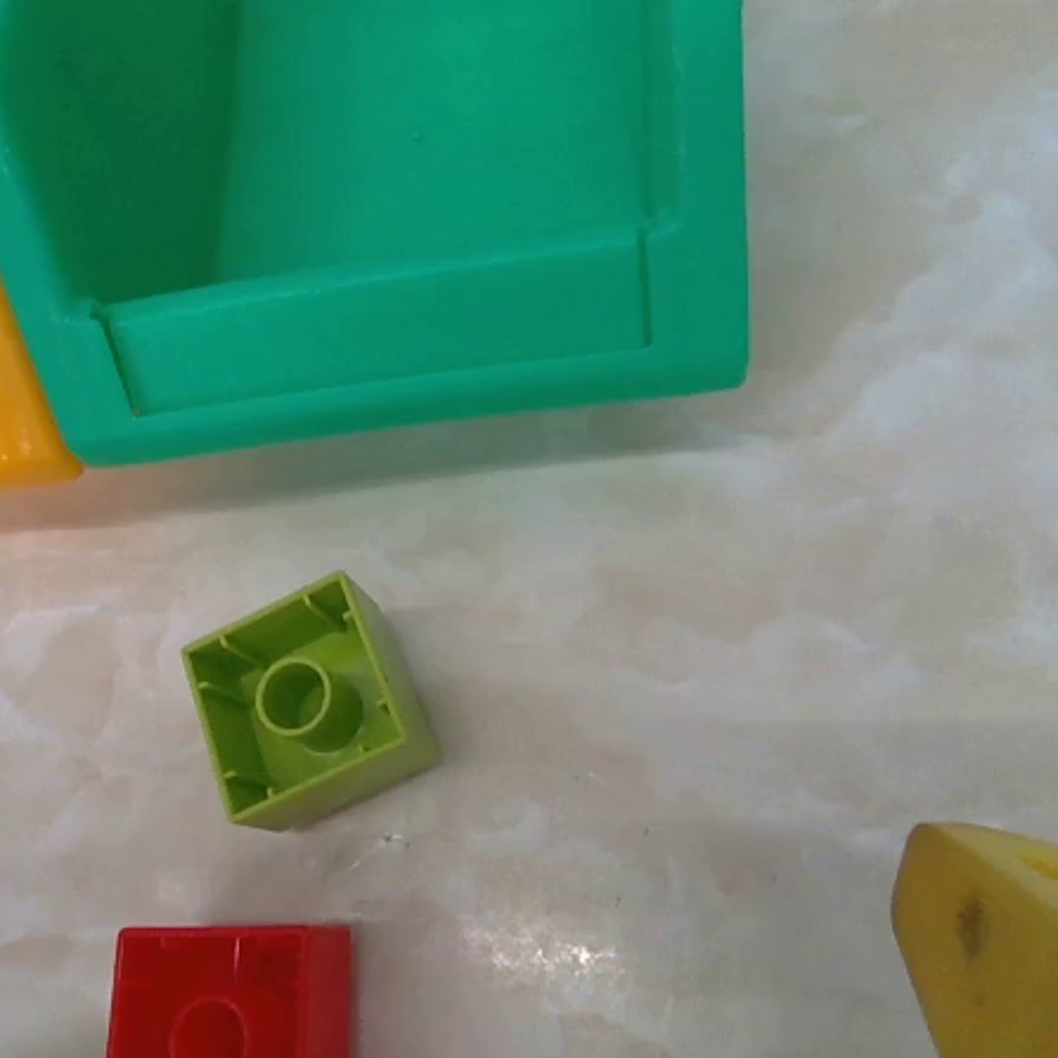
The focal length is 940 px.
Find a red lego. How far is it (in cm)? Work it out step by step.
Position in the image: (233, 1002)
Edge pixels: (112, 1002), (353, 1002)
Size in pixels = 353 − 112 = 241 px
True size ≈ 3.7 cm
Distance from the camera = focal length × true size / size in pixels = 940 × 3.7 / 241 = 14.4 cm
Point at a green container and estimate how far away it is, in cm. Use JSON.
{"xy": [365, 183], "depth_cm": 21.8}
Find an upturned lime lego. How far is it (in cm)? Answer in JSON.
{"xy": [311, 701], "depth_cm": 16.5}
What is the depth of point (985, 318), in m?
0.171
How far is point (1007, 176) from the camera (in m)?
0.181
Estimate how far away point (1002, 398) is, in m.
0.164
